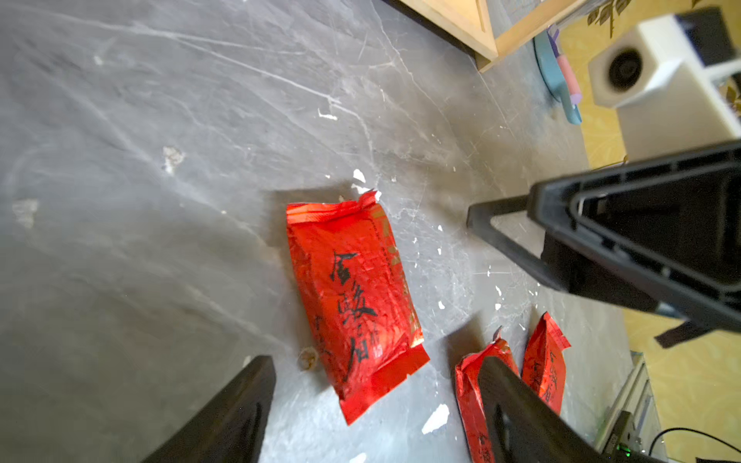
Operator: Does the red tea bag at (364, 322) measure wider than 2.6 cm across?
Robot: yes
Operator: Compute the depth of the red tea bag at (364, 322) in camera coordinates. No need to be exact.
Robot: 5 in
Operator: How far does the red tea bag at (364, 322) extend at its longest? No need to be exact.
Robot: 4 in
